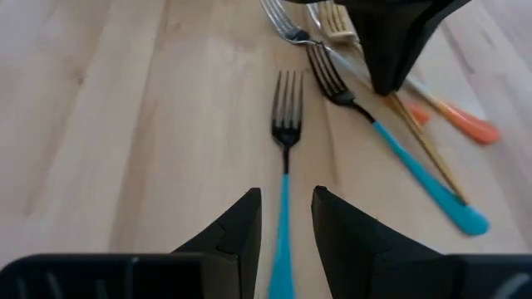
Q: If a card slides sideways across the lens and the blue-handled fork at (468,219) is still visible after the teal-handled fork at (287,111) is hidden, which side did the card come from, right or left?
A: left
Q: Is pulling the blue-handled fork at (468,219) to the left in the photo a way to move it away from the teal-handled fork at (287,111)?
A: no
